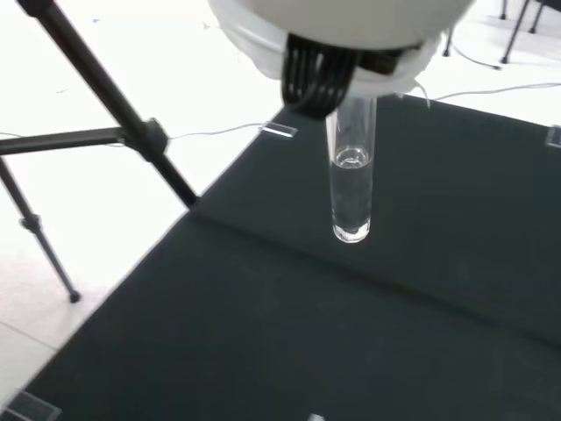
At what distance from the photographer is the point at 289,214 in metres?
0.586

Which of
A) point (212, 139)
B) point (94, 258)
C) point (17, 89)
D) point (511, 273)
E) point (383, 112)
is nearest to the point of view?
point (511, 273)

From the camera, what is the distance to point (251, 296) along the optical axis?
0.507 meters

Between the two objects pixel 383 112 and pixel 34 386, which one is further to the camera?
pixel 383 112

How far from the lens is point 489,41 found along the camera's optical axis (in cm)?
230.1

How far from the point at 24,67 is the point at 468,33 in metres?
1.922

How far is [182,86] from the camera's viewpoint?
7.131 ft

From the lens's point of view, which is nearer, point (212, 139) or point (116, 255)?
point (116, 255)

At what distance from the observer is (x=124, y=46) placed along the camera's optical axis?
2420 millimetres

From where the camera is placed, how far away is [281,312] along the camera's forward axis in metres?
0.493

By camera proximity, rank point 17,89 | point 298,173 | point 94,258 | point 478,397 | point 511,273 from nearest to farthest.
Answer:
point 478,397 < point 511,273 < point 298,173 < point 94,258 < point 17,89

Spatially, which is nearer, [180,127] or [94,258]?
[94,258]

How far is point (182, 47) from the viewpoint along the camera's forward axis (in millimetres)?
2407

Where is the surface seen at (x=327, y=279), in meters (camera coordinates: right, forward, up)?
(0.043, 0.520, -0.066)

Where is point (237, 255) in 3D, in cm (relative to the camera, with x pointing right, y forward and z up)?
(-4.6, 54.4, -4.5)

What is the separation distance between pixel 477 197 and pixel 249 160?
268 millimetres

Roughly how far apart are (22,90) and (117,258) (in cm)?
103.2

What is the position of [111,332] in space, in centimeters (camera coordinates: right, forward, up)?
(-15.3, 48.1, -10.9)

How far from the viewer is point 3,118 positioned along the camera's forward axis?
2.031 metres

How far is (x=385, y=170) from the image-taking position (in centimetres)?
63.6

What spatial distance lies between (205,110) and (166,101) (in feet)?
0.550

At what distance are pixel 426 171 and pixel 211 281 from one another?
0.945 ft

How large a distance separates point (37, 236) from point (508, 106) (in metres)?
1.627
